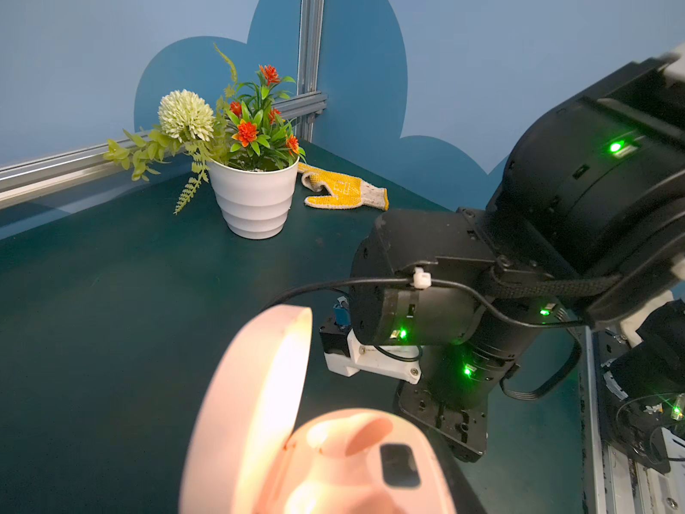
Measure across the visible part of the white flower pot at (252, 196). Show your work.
Physical size ≈ 10.3 cm
Edge pixels: (216, 200), (291, 200)
Size in pixels = 291 − 216 = 75 px
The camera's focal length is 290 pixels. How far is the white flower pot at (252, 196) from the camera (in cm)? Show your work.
Depth = focal length × physical size / size in pixels = 290 × 10.3 / 75 = 39.8 cm
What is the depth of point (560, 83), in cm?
49.7
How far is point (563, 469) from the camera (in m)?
0.32
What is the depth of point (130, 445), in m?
0.26
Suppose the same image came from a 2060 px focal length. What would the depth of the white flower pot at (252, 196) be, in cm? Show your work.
Depth = focal length × physical size / size in pixels = 2060 × 10.3 / 75 = 282.9 cm
